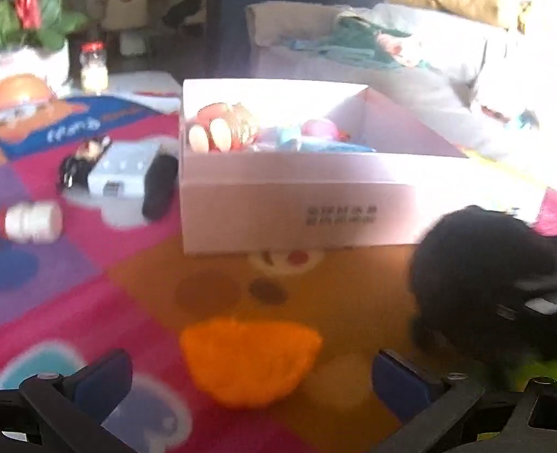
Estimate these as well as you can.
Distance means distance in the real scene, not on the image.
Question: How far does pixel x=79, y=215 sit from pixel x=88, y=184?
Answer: 32 millimeters

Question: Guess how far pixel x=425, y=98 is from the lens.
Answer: 1088 millimeters

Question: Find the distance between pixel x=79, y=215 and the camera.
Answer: 281 millimeters

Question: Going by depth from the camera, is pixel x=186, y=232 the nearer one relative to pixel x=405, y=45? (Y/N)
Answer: Y

